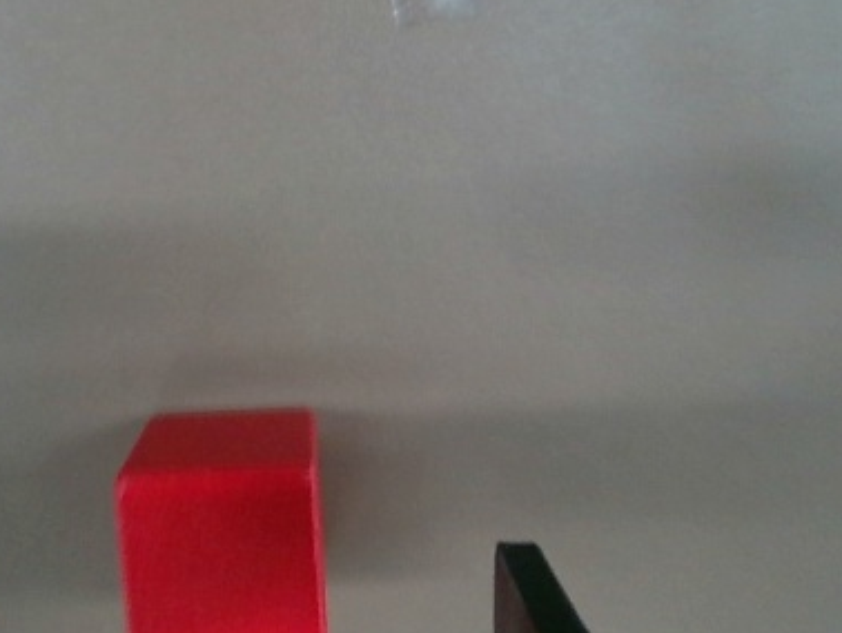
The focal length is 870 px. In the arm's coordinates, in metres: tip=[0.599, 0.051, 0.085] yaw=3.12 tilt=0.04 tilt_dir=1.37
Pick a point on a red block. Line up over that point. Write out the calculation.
Red block: at (219, 493)
Where the gripper would land: (257, 469)
Gap right in the picture: about -0.010 m
Gap up in the picture: about -0.004 m
Picture right, in the arm's axes = (cos(yaw), sin(yaw)) = (cos(3.12), sin(3.12)) = (-1.000, 0.022)
Picture up, in the arm's axes = (-sin(yaw), cos(yaw)) = (-0.022, -1.000)
Move = gap right * picture right + gap up * picture up = -0.010 * (-1.000, 0.022) + (-0.004) * (-0.022, -1.000) = (0.010, 0.004) m
New position = tip + move = (0.599, 0.051) + (0.010, 0.004) = (0.609, 0.055) m
Distance to move = sqrt(0.010^2 + 0.004^2) = 0.011 m
Lined up already (within 0.02 m)? 0.011 < 0.02, so yes
